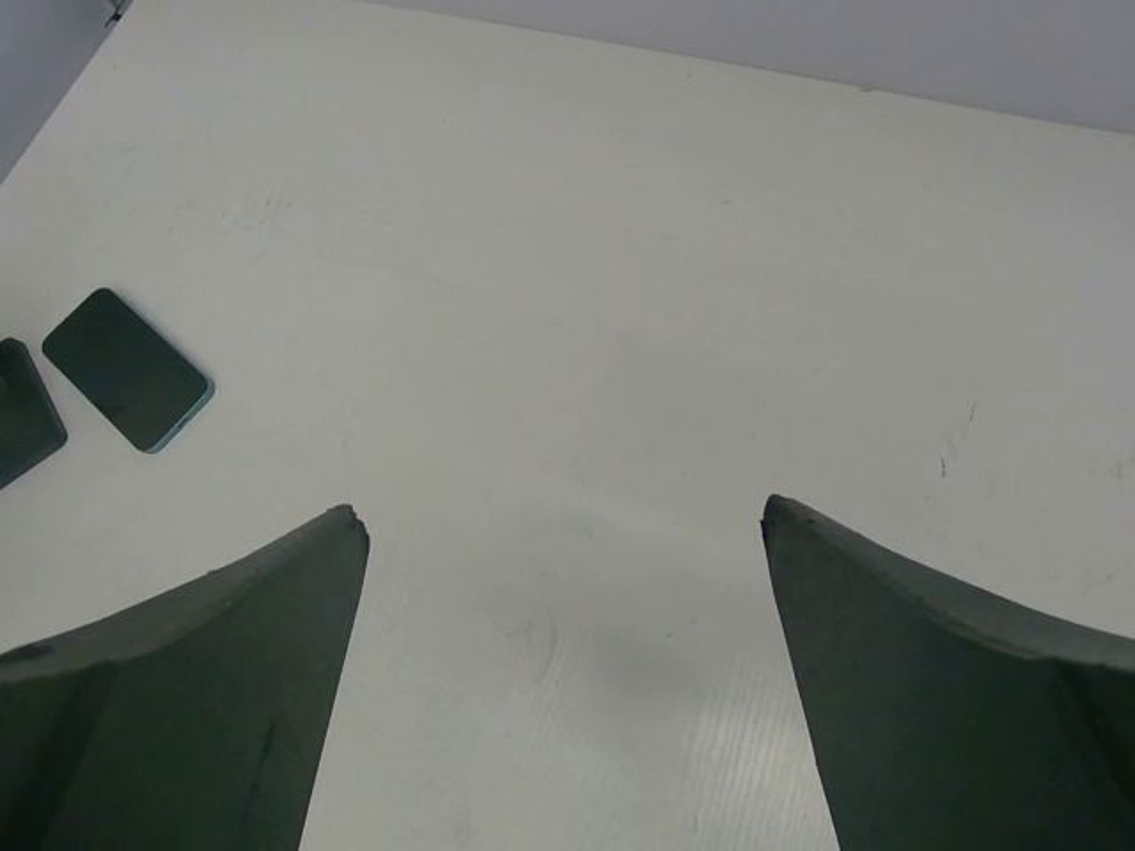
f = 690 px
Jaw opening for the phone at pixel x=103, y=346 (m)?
0.069
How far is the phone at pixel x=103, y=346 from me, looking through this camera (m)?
0.529
